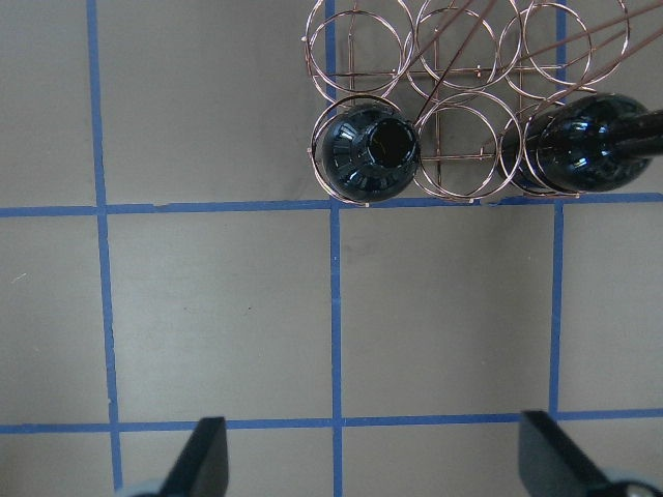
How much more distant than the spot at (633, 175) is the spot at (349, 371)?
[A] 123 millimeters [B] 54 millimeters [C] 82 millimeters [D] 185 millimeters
[D] 185 millimeters
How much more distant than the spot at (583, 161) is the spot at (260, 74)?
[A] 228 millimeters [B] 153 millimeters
[B] 153 millimeters
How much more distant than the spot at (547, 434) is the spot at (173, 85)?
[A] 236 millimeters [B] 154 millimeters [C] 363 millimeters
[C] 363 millimeters
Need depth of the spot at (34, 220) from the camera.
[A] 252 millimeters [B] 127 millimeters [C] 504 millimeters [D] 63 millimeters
[C] 504 millimeters
